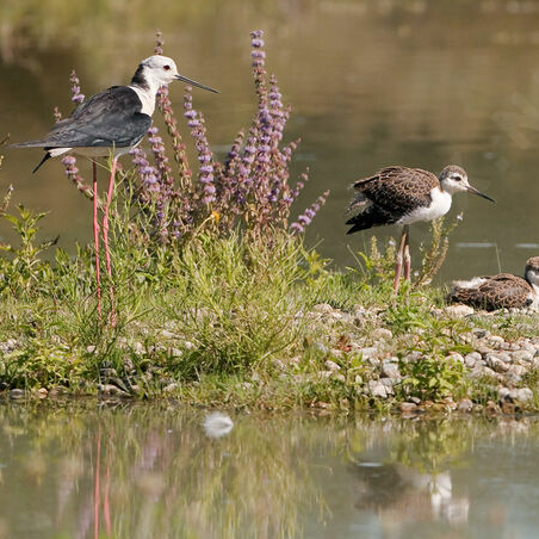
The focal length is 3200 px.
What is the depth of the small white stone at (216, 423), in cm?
1562.5
